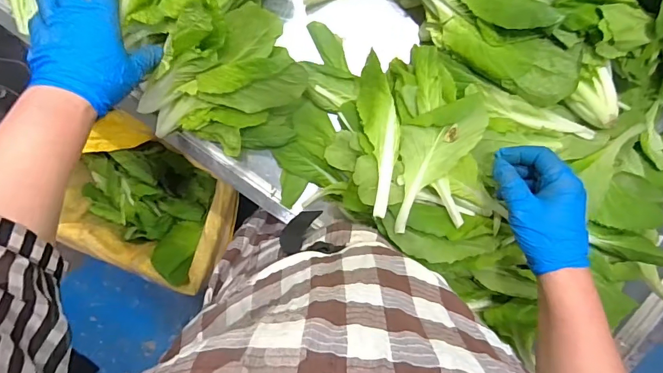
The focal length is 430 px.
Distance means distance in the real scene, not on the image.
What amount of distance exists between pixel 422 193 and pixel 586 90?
0.709ft

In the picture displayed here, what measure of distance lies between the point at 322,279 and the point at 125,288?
1.38 m

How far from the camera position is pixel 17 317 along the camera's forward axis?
1.045 ft

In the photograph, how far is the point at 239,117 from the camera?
0.54 meters

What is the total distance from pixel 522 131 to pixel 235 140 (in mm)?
346

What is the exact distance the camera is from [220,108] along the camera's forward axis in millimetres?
539

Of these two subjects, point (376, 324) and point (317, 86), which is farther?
point (317, 86)

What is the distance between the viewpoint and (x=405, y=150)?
1.629 ft

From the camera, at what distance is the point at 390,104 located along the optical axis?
1.625 ft

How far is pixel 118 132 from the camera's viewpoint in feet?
2.74

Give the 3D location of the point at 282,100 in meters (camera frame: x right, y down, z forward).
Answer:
(-0.057, -0.102, 0.512)

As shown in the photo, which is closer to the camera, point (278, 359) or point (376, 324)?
point (278, 359)

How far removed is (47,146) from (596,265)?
58.3 centimetres

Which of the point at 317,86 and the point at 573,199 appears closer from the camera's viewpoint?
the point at 573,199

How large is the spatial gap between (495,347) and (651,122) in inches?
16.66

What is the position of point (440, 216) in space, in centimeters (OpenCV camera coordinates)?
(12.8, 3.5, 49.8)

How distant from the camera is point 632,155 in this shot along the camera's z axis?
0.55 metres

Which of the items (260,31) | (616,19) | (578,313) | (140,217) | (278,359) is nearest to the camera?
(278,359)

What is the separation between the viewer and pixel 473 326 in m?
0.34

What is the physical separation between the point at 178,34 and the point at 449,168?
0.33m

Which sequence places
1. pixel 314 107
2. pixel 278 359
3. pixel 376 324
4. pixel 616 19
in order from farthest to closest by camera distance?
pixel 314 107, pixel 616 19, pixel 376 324, pixel 278 359

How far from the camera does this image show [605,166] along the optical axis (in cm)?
49.6

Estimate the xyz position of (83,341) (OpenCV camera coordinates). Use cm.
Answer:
(-95.8, 60.1, 170.8)
